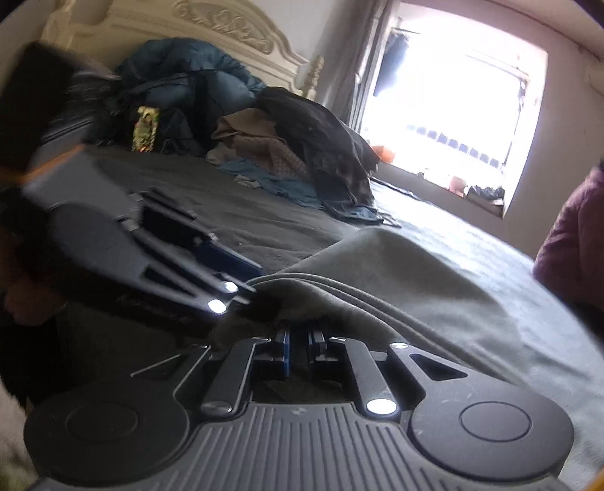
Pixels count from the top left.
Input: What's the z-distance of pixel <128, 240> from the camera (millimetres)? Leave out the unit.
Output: 106
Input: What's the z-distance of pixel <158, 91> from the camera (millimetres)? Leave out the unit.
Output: 672
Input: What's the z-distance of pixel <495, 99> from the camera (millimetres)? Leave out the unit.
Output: 2079
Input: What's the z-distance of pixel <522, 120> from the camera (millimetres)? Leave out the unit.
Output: 2018
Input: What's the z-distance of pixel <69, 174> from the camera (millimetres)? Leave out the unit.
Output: 92
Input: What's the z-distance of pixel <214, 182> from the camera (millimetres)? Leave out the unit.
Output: 556
